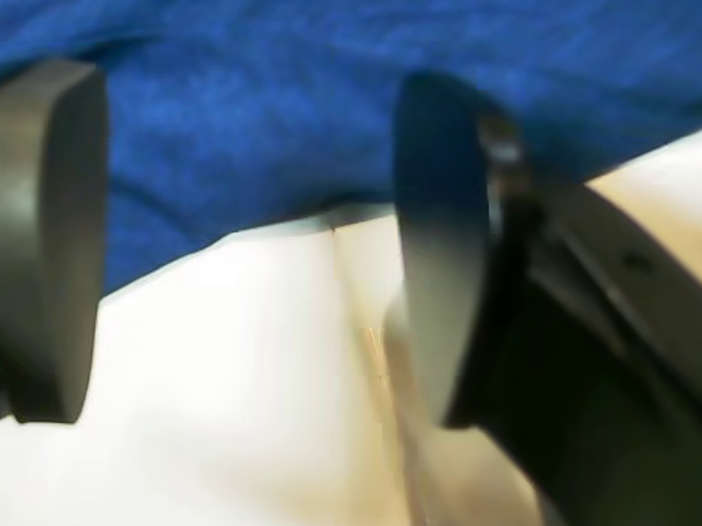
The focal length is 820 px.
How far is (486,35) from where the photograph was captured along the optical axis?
189 mm

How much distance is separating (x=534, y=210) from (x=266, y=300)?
139 millimetres

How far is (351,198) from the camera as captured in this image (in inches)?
8.23

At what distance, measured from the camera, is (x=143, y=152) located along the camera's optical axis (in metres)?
0.22

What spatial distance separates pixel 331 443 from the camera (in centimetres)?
21.5

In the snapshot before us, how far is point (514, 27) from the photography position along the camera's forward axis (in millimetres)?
187

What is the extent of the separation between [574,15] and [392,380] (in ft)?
0.31

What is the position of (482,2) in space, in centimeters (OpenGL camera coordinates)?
(2.9, 6.0, -18.9)

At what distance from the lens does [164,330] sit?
23.3 cm

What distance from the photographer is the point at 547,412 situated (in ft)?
0.29

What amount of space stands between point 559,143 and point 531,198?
0.10 m

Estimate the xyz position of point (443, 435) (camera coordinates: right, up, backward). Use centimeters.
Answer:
(2.1, -4.1, -20.3)

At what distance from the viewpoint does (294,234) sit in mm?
217

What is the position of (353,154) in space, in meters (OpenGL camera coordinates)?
(0.000, 0.027, -0.203)

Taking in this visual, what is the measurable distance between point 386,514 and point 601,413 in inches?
5.55

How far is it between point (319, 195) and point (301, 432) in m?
0.06

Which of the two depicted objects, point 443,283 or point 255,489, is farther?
point 255,489

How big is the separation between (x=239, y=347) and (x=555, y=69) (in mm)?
108

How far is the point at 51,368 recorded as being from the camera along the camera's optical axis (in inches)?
3.50
